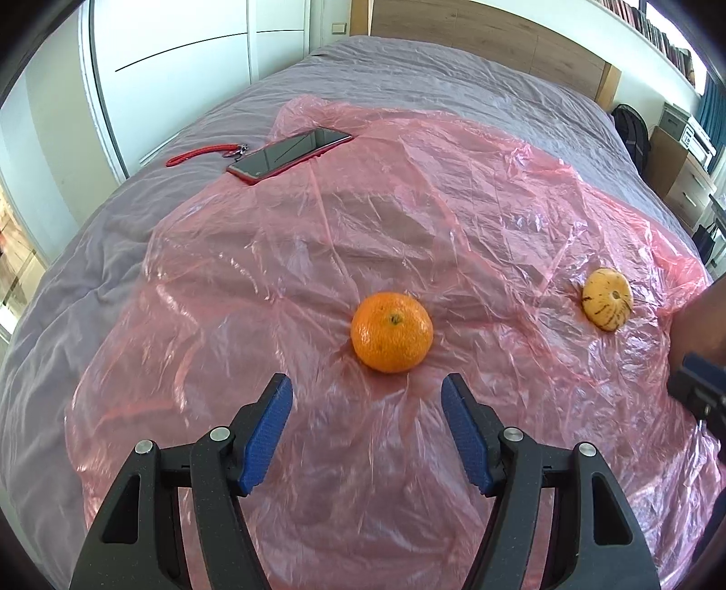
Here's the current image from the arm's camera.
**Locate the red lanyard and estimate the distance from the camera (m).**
(181, 158), 0.28 meters

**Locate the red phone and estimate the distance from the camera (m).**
(291, 155), 0.29 meters

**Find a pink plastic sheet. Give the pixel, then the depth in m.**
(318, 236), 0.19 meters

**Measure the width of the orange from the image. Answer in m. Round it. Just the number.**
0.05

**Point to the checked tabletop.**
Not found

